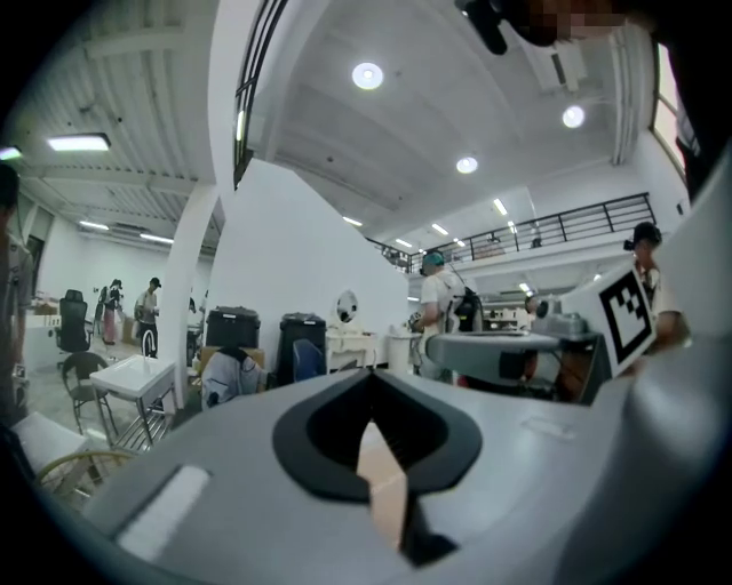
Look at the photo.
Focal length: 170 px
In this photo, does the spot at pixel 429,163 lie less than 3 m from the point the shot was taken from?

No

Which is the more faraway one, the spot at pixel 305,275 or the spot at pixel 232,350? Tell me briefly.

That would be the spot at pixel 305,275.

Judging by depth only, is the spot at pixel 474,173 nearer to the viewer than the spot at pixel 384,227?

Yes

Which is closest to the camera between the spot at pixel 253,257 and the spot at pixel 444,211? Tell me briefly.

That's the spot at pixel 253,257.

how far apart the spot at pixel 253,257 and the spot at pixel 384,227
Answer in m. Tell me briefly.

Estimated: 6.38 m.

